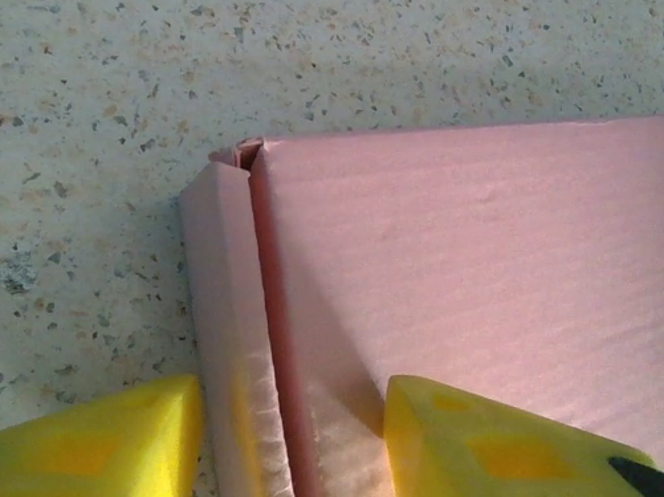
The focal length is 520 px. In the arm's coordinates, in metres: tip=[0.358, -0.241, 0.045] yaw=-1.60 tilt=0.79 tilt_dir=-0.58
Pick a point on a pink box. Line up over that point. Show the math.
Pink box: pixel (518, 265)
Going straight down, the gripper lands at: (291, 402)
Offset right in the image ~ 0.050 m
Offset up in the image ~ 0.025 m
Image right, in the arm's axes = (cos(yaw), sin(yaw)) = (cos(-1.60), sin(-1.60)) = (-0.029, -1.000)
Image up, in the arm's axes = (-sin(yaw), cos(yaw)) = (1.000, -0.029)
Move = offset right * image right + offset up * image up = 0.050 * (-0.029, -1.000) + 0.025 * (1.000, -0.029) = (0.024, -0.051) m
Goal = tip + move = (0.358, -0.241) + (0.024, -0.051) = (0.382, -0.292) m
Length of the move = sqrt(0.024**2 + (-0.051)**2) = 0.056 m
Already lined up (within 0.02 m)? 0.056 >= 0.02, so no
